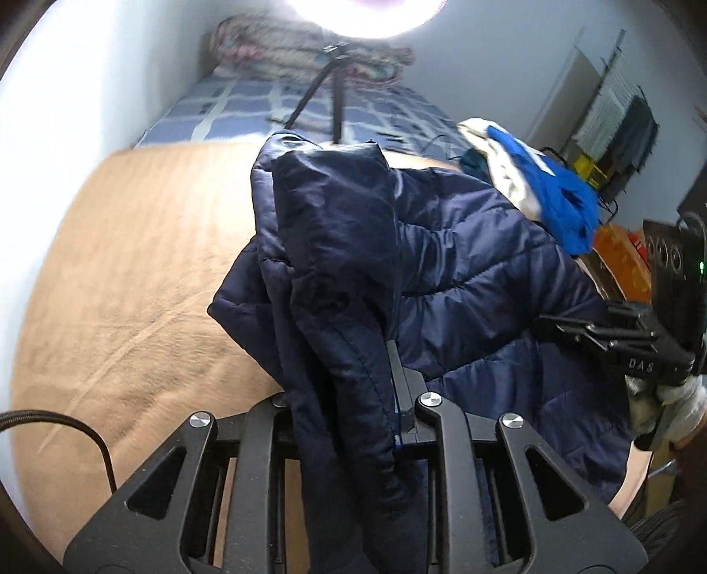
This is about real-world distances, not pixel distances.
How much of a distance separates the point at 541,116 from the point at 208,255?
96.68 inches

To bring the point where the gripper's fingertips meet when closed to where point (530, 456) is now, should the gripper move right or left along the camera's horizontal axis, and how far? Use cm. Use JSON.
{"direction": "right", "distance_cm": 4.7}

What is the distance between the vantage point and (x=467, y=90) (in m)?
1.32

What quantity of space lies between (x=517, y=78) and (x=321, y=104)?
5.413ft

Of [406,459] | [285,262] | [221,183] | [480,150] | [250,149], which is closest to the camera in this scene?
[406,459]

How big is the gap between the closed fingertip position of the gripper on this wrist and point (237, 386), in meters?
0.10

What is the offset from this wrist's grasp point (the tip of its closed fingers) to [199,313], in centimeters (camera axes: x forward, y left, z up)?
(6.1, 12.6, 0.9)

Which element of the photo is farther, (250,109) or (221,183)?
(250,109)

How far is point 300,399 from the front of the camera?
0.07 metres

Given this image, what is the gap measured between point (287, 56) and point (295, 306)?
0.99 metres

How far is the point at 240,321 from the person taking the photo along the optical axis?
10.0 cm

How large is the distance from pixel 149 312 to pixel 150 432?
10.0 cm

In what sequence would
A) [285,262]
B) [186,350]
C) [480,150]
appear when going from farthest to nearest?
[480,150], [186,350], [285,262]

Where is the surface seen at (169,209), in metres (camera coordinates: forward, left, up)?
(0.248, 0.211, 0.081)

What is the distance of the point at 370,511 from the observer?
67 millimetres

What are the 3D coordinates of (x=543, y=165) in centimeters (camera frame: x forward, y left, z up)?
(44.0, -39.3, 24.4)

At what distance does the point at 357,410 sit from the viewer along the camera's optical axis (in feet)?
0.24

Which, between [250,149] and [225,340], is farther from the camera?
[250,149]

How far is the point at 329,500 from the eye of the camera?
6.5cm

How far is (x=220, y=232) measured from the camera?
0.812 ft

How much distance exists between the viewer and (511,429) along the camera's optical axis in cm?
6.1

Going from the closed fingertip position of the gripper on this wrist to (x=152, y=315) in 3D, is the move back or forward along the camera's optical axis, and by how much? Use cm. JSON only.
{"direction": "forward", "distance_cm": 4.8}

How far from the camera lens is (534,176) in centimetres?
37.5

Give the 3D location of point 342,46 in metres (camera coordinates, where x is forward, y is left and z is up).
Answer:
(0.326, 0.024, 0.386)

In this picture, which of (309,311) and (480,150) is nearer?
(309,311)

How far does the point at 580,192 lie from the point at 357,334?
0.64 m

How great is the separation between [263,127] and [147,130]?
26.6cm
